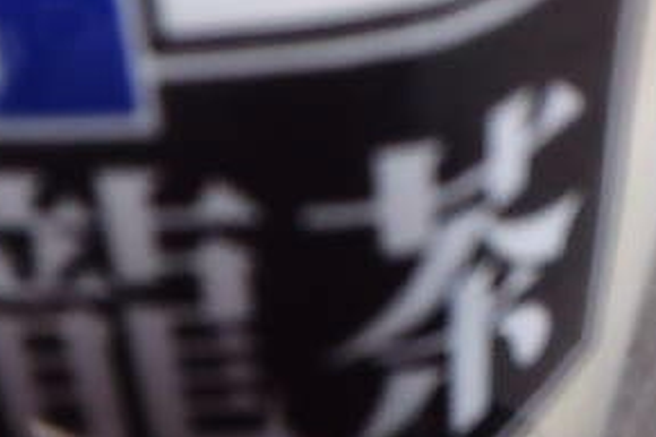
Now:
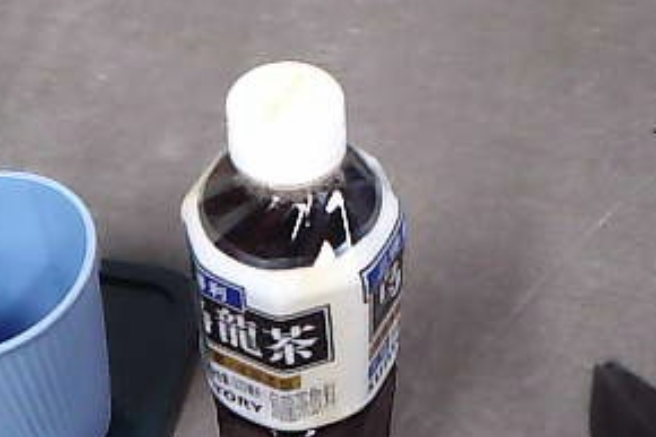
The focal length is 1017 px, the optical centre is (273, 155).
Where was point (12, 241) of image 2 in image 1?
out of view
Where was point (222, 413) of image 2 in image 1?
out of view
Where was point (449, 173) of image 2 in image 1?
hidden
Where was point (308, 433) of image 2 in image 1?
out of view
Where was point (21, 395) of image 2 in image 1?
out of view
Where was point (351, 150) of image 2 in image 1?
out of view
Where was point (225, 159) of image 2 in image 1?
out of view
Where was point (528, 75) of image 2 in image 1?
out of view
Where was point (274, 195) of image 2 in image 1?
out of view
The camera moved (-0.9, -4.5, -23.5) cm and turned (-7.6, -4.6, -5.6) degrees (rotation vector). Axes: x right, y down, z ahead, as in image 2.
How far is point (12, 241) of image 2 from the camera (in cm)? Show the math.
In image 1: out of view, so can't triangulate
Estimated depth ≈ 39.3 cm
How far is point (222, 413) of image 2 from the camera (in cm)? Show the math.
In image 1: out of view, so can't triangulate
Estimated depth ≈ 32.2 cm
